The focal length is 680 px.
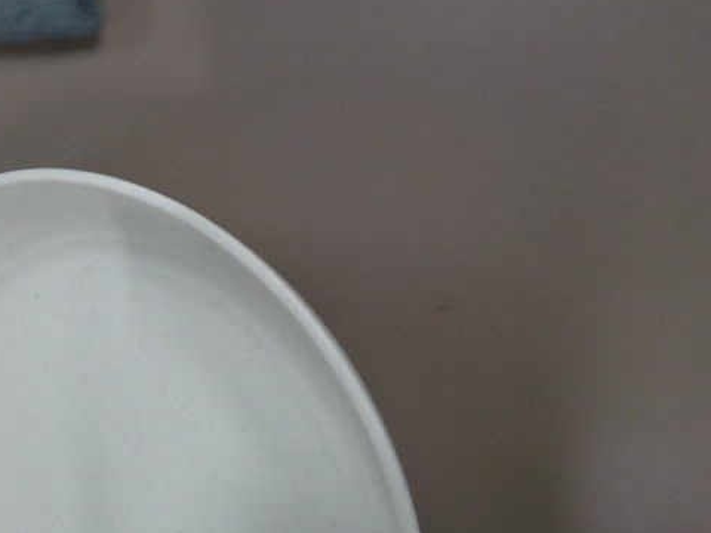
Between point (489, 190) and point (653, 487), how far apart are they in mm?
99

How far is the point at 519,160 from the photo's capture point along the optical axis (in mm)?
195

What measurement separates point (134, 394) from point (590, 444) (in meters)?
0.138

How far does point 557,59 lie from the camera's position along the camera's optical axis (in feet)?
0.624

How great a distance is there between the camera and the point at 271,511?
20.8 centimetres

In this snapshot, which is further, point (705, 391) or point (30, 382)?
point (30, 382)

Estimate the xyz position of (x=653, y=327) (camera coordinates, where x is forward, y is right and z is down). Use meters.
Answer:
(0.195, 0.085, 0.017)

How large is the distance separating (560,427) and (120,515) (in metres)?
0.140

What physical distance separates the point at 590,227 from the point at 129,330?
0.460 ft

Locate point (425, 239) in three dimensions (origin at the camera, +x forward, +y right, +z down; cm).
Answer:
(20.2, 2.1, -0.8)

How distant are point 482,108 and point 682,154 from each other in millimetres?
57

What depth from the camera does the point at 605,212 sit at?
0.634ft

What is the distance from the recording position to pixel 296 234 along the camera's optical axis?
20.8cm

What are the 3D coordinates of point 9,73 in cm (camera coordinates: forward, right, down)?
(21.7, -11.0, -6.2)

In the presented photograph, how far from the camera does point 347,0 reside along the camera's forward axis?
0.197 meters

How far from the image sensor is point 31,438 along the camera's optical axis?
0.740 feet

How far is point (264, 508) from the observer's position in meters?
0.208

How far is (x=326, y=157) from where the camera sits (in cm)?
20.4

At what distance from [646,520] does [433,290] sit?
91 mm

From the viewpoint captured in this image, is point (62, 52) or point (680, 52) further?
point (62, 52)
